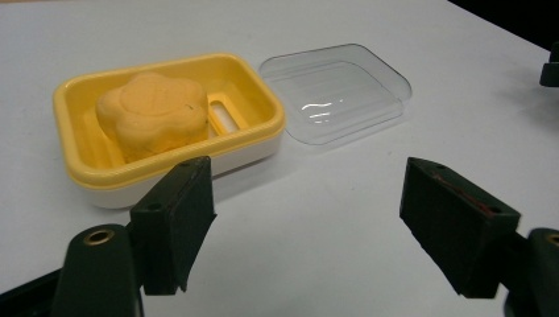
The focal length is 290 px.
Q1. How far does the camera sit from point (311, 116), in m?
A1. 0.246 m.

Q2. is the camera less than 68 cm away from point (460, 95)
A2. Yes

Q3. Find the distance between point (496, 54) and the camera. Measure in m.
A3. I'd estimate 0.396 m.

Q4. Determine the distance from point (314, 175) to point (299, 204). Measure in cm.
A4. About 2.8 cm apart.

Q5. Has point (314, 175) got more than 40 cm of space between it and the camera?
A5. No

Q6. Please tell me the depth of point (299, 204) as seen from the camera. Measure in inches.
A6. Looks like 7.4 in.

